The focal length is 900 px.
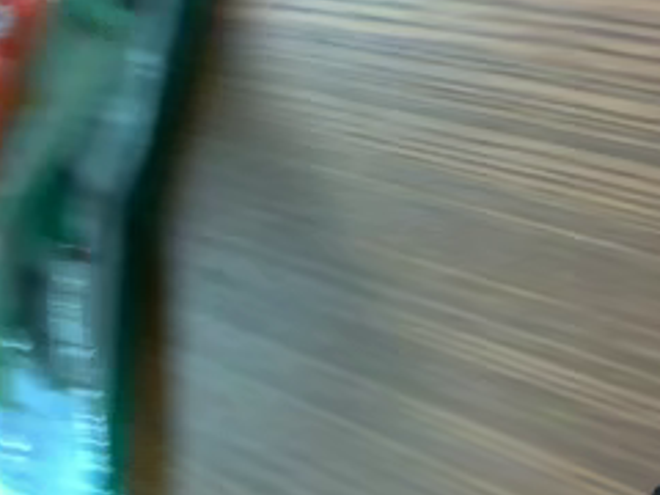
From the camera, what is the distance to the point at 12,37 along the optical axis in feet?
0.608

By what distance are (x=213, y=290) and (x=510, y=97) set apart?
0.093 m

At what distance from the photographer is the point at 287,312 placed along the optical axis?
0.221 metres

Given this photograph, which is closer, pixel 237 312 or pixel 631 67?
pixel 631 67

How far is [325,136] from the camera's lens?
0.202 m

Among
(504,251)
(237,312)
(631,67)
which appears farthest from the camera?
(237,312)

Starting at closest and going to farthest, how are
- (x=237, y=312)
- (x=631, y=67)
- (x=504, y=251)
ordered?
(x=631, y=67)
(x=504, y=251)
(x=237, y=312)

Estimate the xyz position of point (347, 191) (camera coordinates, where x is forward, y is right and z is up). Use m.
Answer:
(0.204, 0.003, 0.013)

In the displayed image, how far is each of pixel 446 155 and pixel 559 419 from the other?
5.9 centimetres

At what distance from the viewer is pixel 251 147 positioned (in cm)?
21.4

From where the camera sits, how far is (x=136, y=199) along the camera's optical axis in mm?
224

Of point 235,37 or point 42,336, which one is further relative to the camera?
point 42,336

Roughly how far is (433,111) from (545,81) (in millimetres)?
24

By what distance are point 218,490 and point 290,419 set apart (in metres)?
0.038

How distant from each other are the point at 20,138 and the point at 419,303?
9.9 cm

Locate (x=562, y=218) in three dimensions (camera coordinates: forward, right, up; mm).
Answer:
(181, 45, 6)

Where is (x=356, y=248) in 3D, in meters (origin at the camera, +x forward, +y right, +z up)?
(0.207, 0.005, 0.000)

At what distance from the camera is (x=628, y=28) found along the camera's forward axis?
0.165 metres

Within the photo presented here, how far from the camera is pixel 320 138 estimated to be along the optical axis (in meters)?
0.204

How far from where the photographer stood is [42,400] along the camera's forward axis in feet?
0.824

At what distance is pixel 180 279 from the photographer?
237 mm

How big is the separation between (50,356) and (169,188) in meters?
0.059

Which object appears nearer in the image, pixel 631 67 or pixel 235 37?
pixel 631 67
